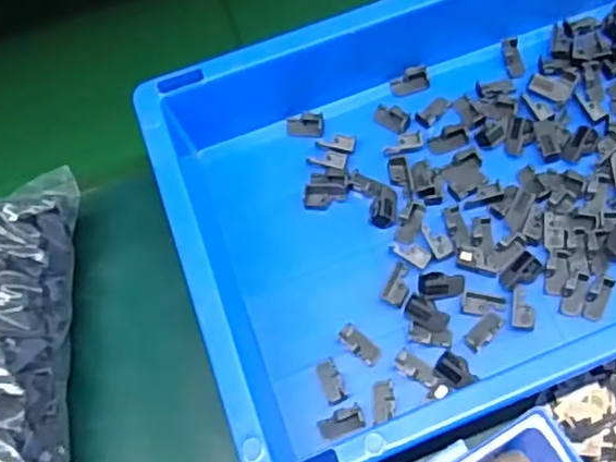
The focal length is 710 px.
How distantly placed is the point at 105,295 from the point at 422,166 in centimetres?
18.6

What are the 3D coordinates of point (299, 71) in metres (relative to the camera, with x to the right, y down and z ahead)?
(-0.004, -0.089, 0.398)

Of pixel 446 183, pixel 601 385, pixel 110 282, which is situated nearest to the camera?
pixel 601 385

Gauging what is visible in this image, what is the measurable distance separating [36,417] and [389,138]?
218 mm

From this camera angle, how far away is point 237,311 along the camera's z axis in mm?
363

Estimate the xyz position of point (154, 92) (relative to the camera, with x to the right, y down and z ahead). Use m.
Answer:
(-0.074, -0.068, 0.357)

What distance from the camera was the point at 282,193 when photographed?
0.388 meters

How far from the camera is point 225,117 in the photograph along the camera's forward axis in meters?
0.392

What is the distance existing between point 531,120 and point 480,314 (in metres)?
0.111

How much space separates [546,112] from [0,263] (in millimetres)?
287

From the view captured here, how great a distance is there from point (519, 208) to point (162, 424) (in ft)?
0.693

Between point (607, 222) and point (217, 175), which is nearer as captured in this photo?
point (607, 222)

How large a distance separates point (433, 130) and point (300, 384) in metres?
0.152

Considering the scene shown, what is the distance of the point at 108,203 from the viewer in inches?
16.39

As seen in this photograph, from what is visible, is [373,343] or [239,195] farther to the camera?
[239,195]

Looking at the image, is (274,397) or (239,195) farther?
(239,195)

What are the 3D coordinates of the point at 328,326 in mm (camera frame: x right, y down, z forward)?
(11, 47, 354)

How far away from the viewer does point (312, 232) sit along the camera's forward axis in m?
0.376

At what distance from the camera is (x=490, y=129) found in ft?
1.238

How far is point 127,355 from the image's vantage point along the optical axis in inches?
15.16

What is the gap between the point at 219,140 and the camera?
1.294ft

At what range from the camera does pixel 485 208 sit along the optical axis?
0.360 metres

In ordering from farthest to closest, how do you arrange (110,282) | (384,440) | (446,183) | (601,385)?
(110,282)
(446,183)
(601,385)
(384,440)
